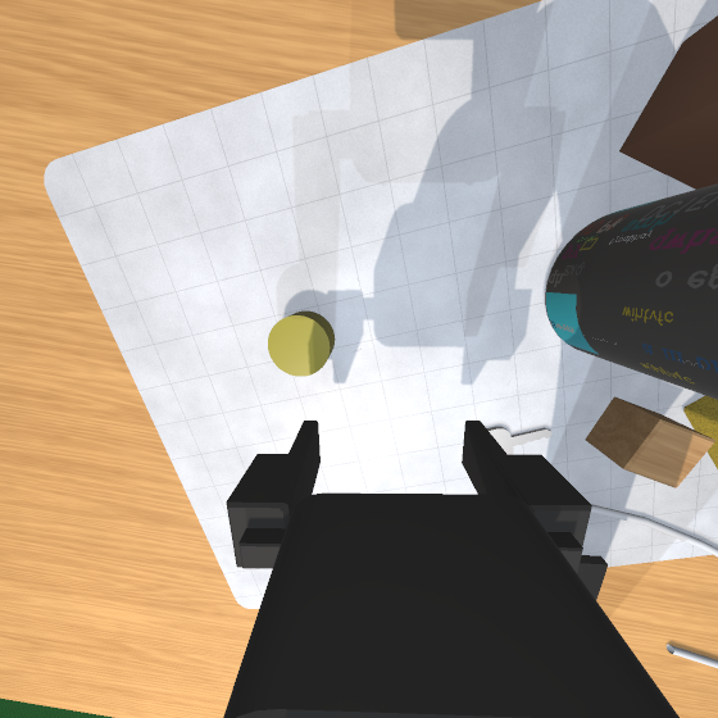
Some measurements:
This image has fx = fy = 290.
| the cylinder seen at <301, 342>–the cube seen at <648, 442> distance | 18.3 cm |
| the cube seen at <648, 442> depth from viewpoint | 14.5 cm |
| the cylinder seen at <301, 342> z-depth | 15.0 cm |
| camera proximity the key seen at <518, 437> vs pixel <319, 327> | Pixel <319, 327> |
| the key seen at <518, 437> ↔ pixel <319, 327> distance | 13.9 cm |
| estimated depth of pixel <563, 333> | 15.1 cm |
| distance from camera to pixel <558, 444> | 18.1 cm |
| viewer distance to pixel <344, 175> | 14.6 cm |
